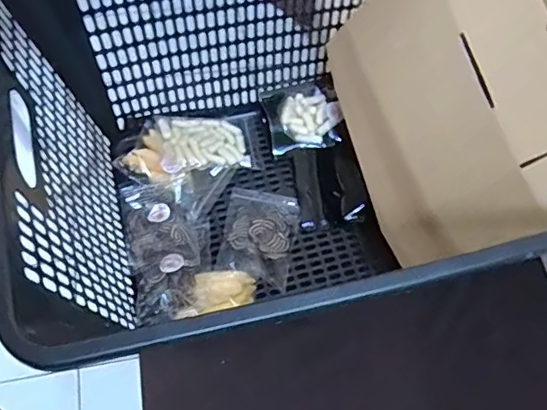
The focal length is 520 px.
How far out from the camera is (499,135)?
1.616 ft

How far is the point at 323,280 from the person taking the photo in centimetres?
66.8

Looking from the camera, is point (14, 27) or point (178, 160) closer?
point (14, 27)

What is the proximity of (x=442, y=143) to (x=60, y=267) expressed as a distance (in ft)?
1.307

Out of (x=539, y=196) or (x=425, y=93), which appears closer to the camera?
(x=539, y=196)

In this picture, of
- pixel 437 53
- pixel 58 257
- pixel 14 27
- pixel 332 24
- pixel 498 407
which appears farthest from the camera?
pixel 332 24

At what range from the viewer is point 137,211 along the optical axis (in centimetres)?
68.9

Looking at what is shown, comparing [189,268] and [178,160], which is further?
[178,160]

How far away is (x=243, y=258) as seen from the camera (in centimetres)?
65.1

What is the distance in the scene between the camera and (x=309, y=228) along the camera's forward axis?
2.314ft

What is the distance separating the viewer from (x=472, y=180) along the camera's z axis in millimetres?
526

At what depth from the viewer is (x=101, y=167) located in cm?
66.8

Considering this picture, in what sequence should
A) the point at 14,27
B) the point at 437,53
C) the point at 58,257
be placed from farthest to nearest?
the point at 437,53, the point at 14,27, the point at 58,257

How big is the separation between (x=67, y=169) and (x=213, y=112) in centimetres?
27.9

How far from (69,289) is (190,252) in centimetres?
21.0

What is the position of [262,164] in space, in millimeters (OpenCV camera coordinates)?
(-16, -57, 734)

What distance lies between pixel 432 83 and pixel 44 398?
1.260m

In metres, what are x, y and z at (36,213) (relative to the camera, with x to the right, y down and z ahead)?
(-0.197, 0.007, 0.431)

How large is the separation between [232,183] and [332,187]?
0.140 meters

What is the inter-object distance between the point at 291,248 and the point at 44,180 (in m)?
0.324

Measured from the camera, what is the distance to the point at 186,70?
69.6 cm

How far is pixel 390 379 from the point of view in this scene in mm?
626

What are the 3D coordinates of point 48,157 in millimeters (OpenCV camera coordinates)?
(-217, -46, 500)
